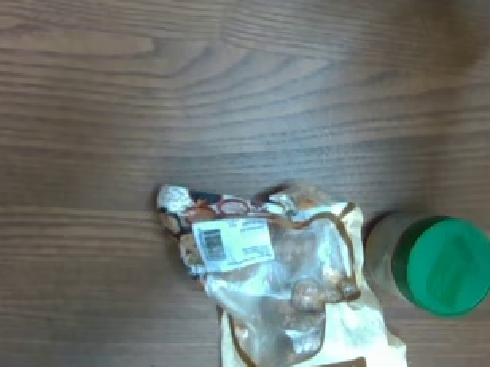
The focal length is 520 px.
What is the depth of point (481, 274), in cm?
35.0
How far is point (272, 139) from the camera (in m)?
0.39
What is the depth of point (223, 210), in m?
0.34
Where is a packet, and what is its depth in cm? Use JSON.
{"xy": [312, 356], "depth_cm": 37.0}
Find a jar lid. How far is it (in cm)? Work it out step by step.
Location: (443, 259)
Edges: (444, 218), (444, 316)
Size in the image = 316 - 218 = 98 px
Actual size ~ 6.5 cm
Distance = focal length * actual size / size in the image = 520 * 6.5 / 98 = 34.5 cm
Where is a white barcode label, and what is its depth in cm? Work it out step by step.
Location: (231, 239)
Edges: (200, 249), (270, 235)
Size in the image = sqrt((270 - 200)**2 + (249 - 235)**2) = 71 px
Actual size ~ 4.8 cm
Distance = focal length * actual size / size in the image = 520 * 4.8 / 71 = 35.2 cm
